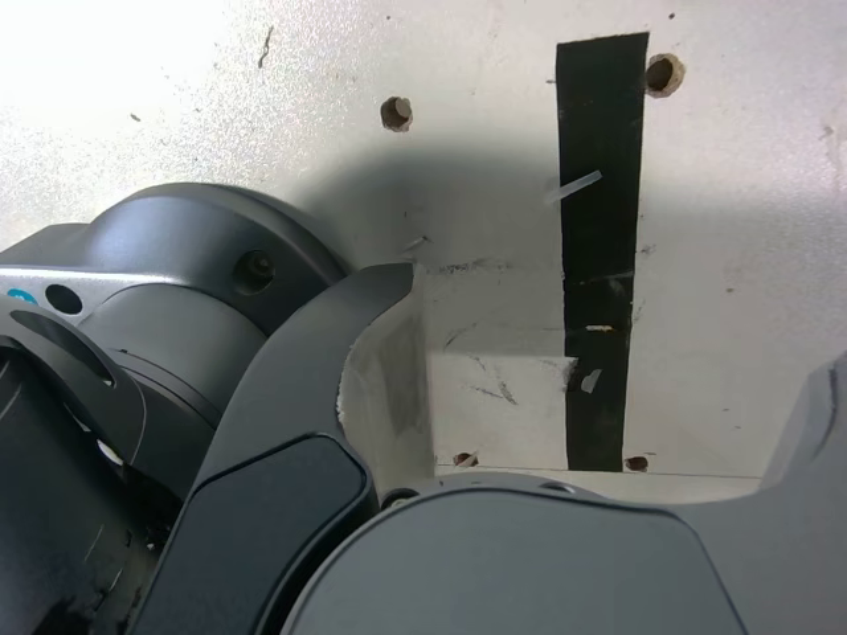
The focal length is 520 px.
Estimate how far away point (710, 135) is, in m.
0.126
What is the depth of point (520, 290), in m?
0.162
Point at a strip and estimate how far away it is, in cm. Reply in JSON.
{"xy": [598, 72], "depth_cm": 12.3}
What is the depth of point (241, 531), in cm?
6.3
